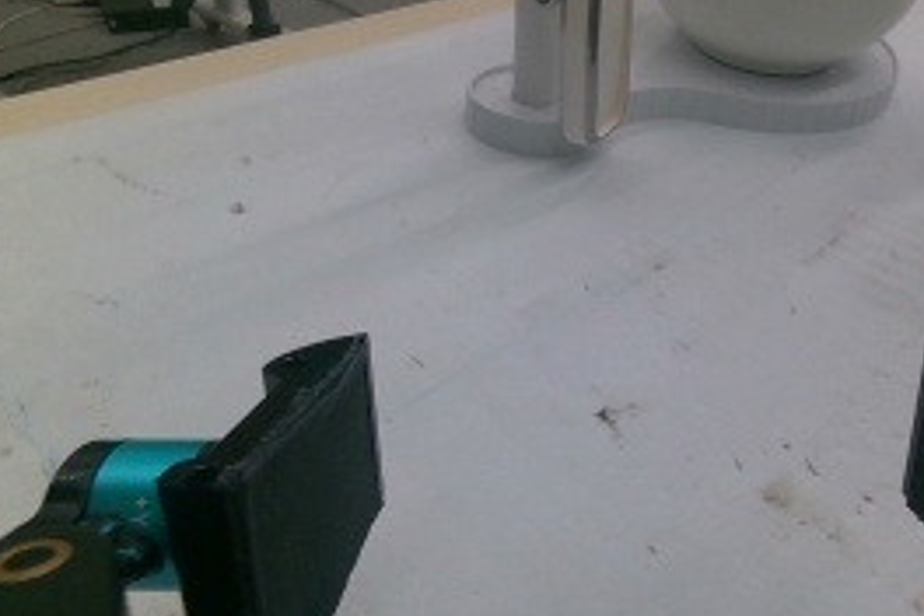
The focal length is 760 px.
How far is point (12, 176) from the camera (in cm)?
26.8
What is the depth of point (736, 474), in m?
0.204
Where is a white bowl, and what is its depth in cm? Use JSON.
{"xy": [782, 15], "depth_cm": 32.5}
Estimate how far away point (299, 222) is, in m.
0.267
